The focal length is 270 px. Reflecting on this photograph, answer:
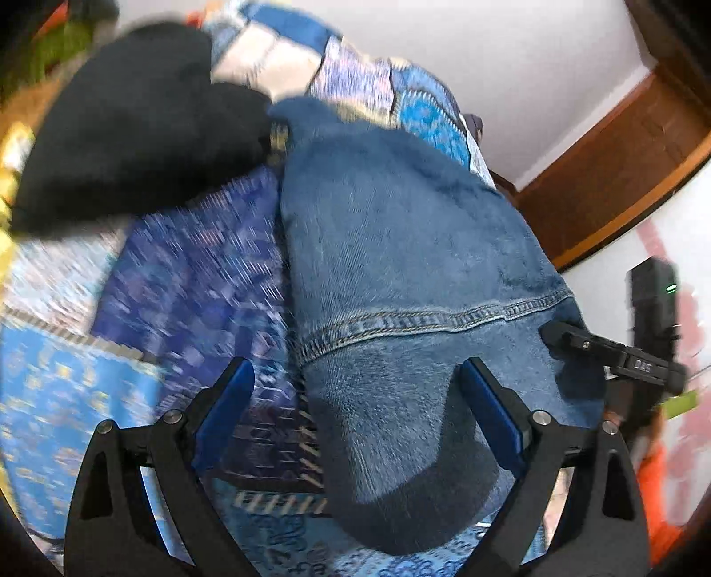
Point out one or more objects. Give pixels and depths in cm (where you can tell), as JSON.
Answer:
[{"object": "patchwork bed cover", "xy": [147, 302], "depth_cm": 16.6}, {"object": "folded blue denim garment", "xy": [400, 275]}, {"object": "black garment", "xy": [133, 133]}]

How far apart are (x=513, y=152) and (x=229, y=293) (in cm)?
213.4

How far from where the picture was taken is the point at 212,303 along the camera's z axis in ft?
0.518

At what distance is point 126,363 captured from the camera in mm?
144

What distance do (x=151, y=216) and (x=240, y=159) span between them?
0.098 meters

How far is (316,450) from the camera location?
0.137m

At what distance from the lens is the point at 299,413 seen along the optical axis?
14.5cm

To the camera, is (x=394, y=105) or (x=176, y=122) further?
(x=394, y=105)

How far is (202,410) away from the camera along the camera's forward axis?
0.071 m

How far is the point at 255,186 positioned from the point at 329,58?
1.421 feet

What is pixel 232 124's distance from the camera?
0.190 metres

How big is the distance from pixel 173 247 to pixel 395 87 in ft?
1.635

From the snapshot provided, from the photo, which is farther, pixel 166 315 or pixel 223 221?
pixel 223 221

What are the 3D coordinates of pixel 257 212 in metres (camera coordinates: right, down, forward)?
(-0.074, -0.055, 0.190)

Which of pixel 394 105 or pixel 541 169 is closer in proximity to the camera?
pixel 394 105

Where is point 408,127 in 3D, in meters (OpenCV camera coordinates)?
(0.089, -0.273, 0.408)

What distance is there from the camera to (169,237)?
7.55 inches

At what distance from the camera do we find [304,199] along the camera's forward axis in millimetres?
167
